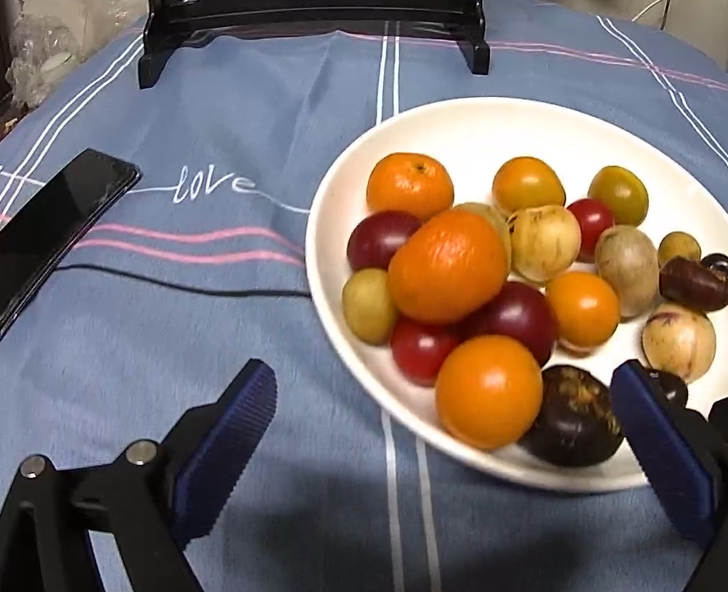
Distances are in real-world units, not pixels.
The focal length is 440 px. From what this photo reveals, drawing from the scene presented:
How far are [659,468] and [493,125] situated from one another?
24.8 cm

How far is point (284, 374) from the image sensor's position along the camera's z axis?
19.3 centimetres

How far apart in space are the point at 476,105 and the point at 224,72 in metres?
0.238

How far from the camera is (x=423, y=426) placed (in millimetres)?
143

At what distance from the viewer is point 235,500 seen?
0.157 m

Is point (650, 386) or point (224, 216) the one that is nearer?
point (650, 386)

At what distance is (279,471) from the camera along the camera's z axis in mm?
165

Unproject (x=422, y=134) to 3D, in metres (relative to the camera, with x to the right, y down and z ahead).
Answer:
(0.035, -0.100, 0.257)

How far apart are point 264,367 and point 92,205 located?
219 mm

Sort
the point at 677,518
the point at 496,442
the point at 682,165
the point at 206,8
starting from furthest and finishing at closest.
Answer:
1. the point at 206,8
2. the point at 682,165
3. the point at 496,442
4. the point at 677,518

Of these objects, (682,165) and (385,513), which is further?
(682,165)

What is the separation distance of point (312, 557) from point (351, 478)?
3.7cm

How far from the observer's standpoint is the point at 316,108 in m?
0.309

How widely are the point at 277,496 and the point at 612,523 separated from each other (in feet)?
0.445

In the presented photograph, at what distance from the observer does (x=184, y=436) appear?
84 mm

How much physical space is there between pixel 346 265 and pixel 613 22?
57.3 centimetres

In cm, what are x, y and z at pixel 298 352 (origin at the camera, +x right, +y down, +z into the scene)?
(-3.0, 2.5, 19.4)

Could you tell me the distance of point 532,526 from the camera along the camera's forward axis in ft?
0.486

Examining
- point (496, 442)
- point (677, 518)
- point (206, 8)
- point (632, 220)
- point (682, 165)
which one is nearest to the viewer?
point (677, 518)

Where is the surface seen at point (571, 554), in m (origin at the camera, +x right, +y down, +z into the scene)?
(0.076, 0.107, 0.139)

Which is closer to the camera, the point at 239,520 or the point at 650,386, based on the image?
the point at 650,386

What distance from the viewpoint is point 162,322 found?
0.668ft

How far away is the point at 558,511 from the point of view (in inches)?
5.91
